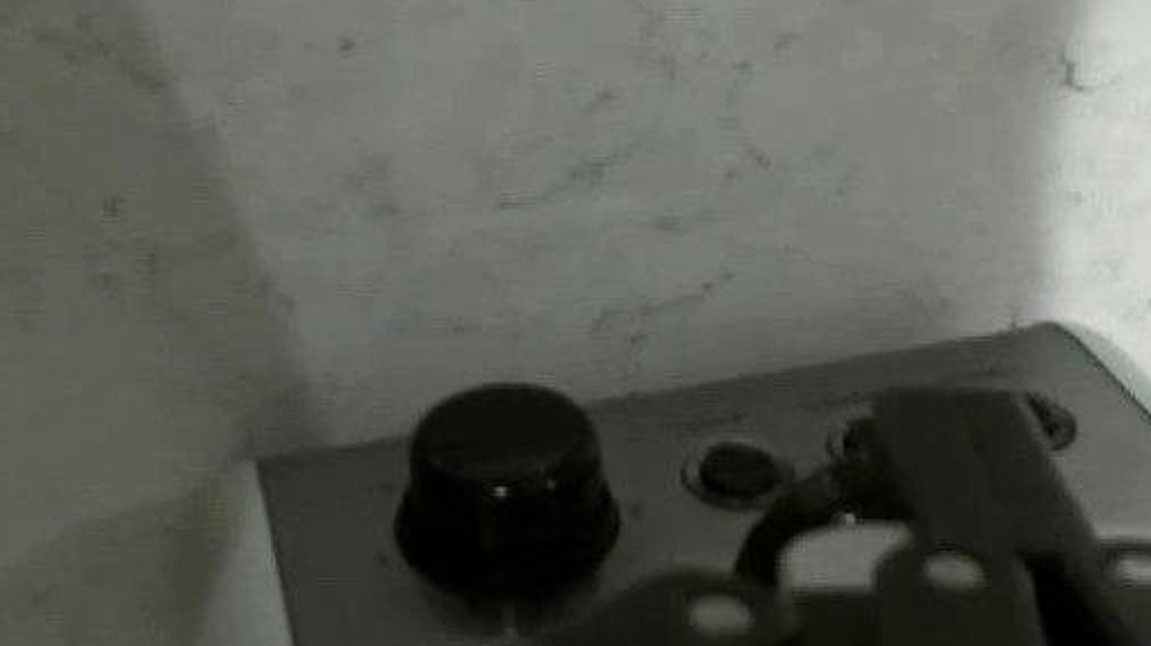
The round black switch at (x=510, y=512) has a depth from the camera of 21 centimeters.
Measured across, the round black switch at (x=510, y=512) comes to 3 centimeters.
